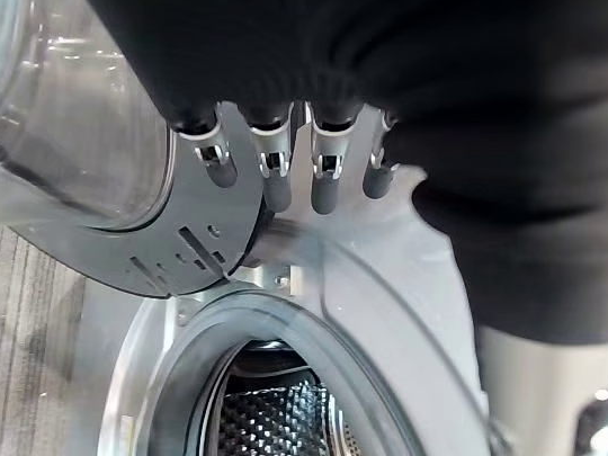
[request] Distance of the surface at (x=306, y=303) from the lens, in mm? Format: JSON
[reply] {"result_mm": 248}
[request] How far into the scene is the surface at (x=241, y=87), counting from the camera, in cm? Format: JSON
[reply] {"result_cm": 8.8}
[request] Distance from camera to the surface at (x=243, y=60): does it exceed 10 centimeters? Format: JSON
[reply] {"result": false}
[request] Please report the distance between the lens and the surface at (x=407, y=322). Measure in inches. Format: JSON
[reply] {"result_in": 8.1}
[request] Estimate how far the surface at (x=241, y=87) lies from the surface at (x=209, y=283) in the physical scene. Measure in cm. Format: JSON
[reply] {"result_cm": 23.4}
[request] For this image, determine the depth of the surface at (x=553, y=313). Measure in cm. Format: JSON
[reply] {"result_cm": 6.2}
